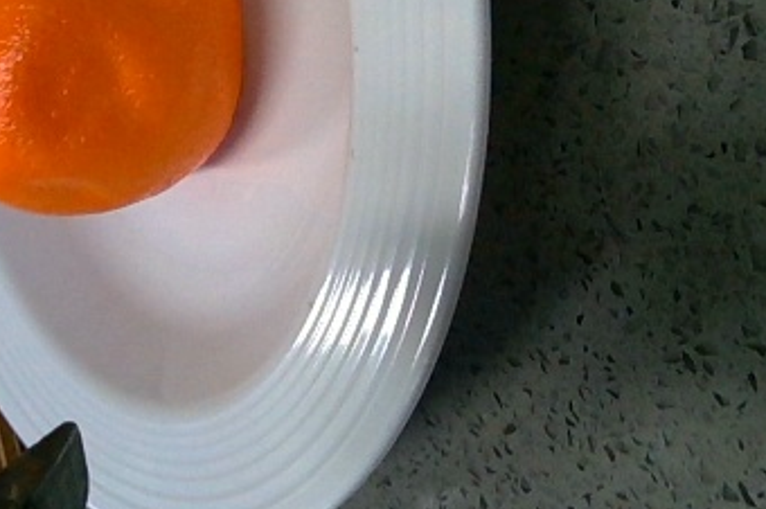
> Would shoving the plate located at <237, 332> leftward bring it closer to the middle of the picture?
no
> Is the orange located at <73, 1> closer to the left or right edge of the photo?
left
